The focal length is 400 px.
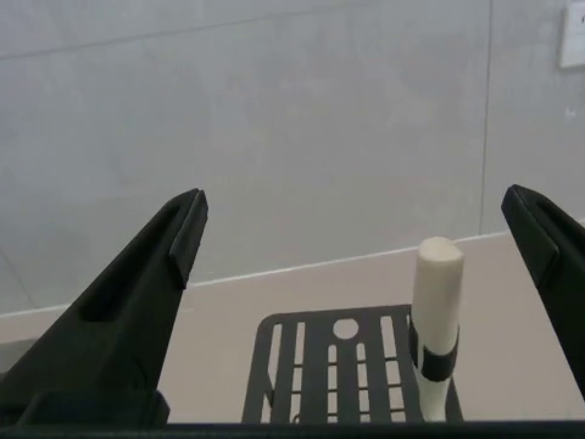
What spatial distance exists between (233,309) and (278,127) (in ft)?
0.948

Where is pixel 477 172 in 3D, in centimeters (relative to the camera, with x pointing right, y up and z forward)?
(30.9, 7.8, 65.0)

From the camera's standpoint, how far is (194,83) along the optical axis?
0.584 meters

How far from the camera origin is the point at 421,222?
0.685 m

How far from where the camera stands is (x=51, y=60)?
57.0 cm

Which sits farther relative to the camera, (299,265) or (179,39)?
(299,265)

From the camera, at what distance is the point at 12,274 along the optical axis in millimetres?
700

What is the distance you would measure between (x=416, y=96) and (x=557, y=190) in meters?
0.316

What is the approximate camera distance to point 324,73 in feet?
1.906

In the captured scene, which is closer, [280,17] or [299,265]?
[280,17]

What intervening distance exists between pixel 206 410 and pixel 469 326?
354 mm

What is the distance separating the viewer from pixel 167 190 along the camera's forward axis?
0.646 meters

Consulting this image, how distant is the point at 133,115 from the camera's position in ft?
1.972

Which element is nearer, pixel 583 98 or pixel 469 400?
pixel 469 400

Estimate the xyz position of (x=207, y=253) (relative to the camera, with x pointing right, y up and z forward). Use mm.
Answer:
(-139, -57, 690)

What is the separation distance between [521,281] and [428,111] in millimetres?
298

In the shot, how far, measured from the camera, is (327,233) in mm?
688
